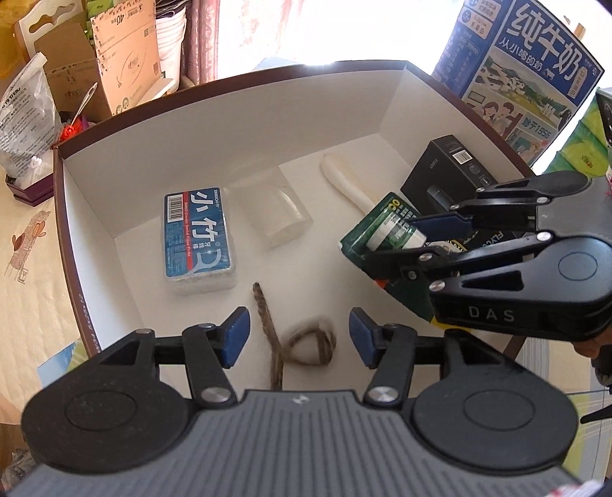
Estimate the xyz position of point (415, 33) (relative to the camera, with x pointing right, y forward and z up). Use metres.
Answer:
(0.615, 1.130, 1.123)

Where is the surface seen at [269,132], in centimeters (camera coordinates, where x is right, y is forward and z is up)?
(-2.8, 24.2, 10.0)

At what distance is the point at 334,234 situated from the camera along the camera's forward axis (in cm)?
26.3

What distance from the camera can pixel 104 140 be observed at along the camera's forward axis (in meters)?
0.15

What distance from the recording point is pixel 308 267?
242 mm

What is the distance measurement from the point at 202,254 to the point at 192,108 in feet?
0.35

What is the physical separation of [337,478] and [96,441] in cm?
4.8

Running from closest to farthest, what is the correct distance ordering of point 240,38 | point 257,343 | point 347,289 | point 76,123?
point 257,343, point 347,289, point 76,123, point 240,38

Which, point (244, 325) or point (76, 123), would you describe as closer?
point (244, 325)

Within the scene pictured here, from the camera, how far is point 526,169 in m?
0.21

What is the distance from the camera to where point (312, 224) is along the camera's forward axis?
0.866 feet

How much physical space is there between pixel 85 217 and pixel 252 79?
0.15 meters

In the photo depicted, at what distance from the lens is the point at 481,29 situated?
0.21 metres

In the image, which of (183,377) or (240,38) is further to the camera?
(240,38)

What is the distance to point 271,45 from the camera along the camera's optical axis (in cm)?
112.3

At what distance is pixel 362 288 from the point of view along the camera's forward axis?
241 mm

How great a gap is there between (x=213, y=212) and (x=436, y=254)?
0.17 meters

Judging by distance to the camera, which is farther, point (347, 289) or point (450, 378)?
point (347, 289)

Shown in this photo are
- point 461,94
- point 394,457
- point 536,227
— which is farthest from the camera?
point 461,94

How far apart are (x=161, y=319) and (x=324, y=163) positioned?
8.79 inches

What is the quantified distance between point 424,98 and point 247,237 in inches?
9.50

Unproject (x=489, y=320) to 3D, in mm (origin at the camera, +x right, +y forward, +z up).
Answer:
(74, 91, -30)

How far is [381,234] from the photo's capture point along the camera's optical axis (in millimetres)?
173
